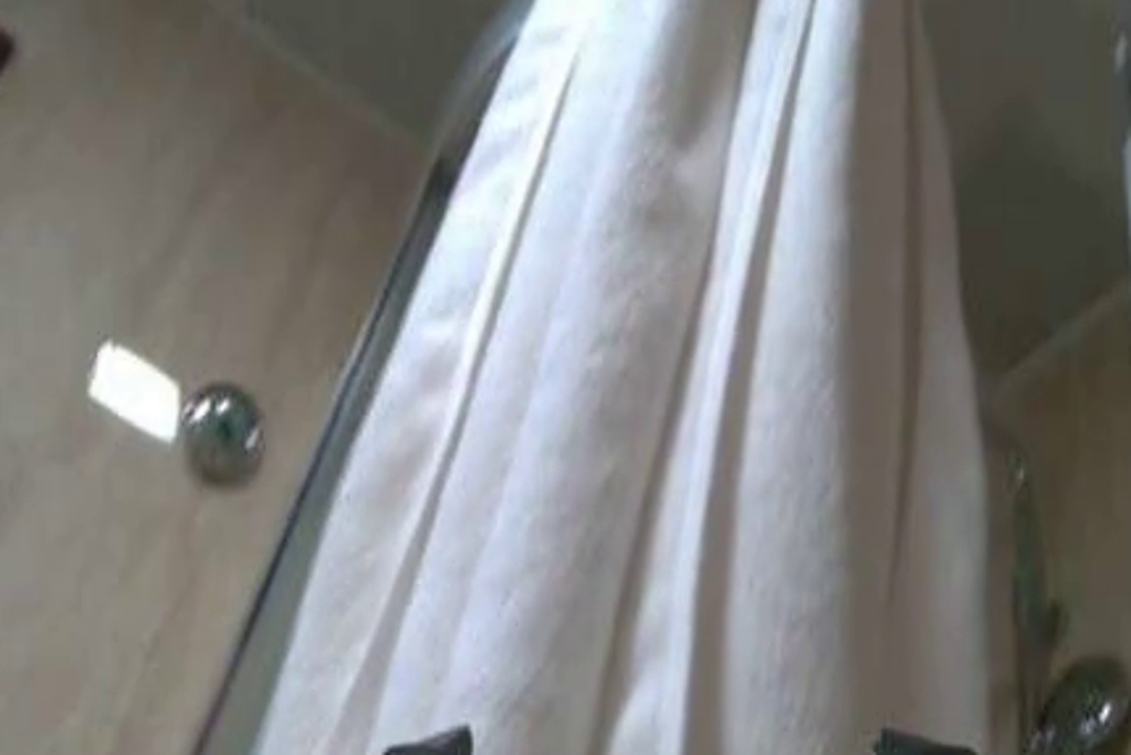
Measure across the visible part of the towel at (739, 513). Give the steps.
True size ≈ 29.3 cm
Endpoints: (371, 410), (981, 581)
Apparent size = sqrt((981 - 371)^2 + (581 - 410)^2) = 634 px
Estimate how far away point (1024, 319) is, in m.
1.232
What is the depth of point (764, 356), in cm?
33.7
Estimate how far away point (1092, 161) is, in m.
1.071
